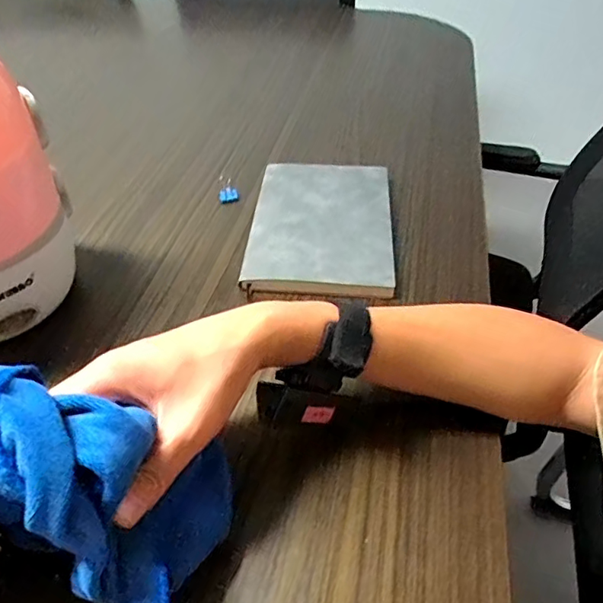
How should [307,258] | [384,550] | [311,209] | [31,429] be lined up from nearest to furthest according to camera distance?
1. [31,429]
2. [384,550]
3. [307,258]
4. [311,209]

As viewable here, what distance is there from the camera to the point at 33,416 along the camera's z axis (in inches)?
9.53

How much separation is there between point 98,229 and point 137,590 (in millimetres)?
405

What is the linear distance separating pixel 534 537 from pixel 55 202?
1190 mm

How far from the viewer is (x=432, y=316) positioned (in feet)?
1.232

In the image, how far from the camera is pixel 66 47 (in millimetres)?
1466

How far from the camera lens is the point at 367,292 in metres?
0.500

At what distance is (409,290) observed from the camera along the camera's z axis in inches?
20.54

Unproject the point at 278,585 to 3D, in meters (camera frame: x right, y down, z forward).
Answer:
(-0.014, 0.171, 0.321)

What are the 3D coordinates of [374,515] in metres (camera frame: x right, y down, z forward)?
(0.048, 0.142, 0.352)

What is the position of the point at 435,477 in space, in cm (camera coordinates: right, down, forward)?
(9.3, 12.2, 36.9)

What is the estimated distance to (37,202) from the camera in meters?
0.428

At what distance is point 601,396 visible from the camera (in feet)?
1.127

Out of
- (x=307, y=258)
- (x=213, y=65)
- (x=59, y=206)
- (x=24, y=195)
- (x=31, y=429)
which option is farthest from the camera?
(x=213, y=65)

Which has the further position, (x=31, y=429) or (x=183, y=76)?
(x=183, y=76)

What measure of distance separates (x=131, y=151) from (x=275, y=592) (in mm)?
1579

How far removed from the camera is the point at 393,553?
0.335m

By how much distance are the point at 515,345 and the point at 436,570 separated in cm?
15.5

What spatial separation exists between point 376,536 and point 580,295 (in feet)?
3.334

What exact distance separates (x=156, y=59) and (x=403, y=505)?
1.396 metres

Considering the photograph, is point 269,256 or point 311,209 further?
point 311,209

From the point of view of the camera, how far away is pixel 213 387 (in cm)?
29.9
